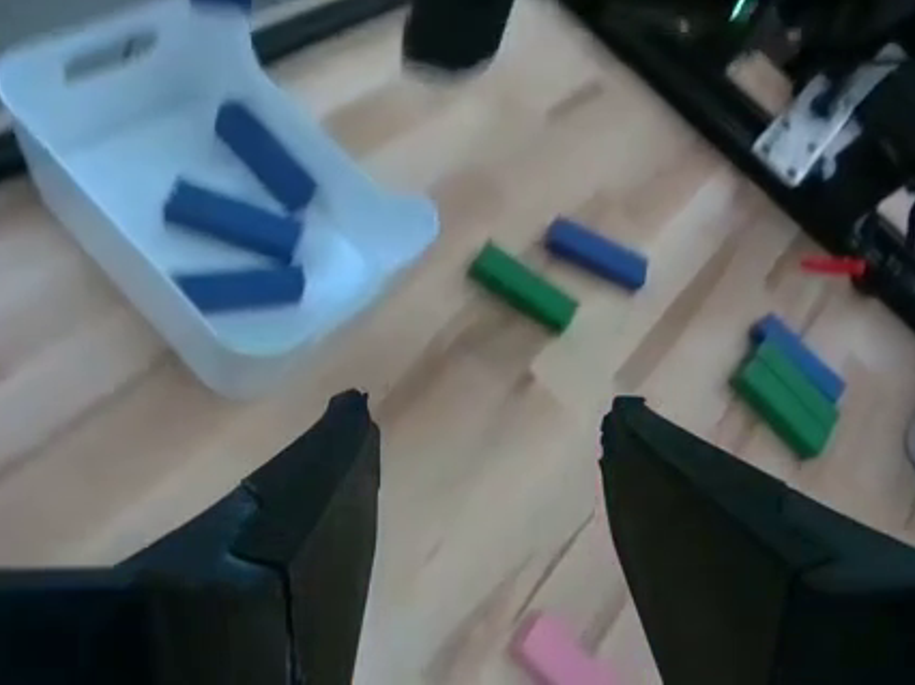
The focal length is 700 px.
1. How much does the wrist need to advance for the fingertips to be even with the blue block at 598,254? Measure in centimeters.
About 37.4 cm.
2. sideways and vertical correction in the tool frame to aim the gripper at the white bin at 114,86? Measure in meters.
Left 0.185 m / up 0.038 m.
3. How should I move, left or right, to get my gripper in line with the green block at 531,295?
Right.
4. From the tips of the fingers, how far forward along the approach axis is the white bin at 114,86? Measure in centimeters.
About 30.2 cm.
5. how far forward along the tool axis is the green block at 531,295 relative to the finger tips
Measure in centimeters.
About 32.8 cm.
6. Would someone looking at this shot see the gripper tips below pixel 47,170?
Yes.
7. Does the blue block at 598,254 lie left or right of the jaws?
Right.
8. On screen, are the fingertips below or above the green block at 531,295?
Below.
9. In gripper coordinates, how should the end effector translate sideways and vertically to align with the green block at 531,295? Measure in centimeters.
Right 5.4 cm / down 9.2 cm.
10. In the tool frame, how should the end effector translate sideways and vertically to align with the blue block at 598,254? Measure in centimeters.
Right 10.7 cm / down 7.8 cm.
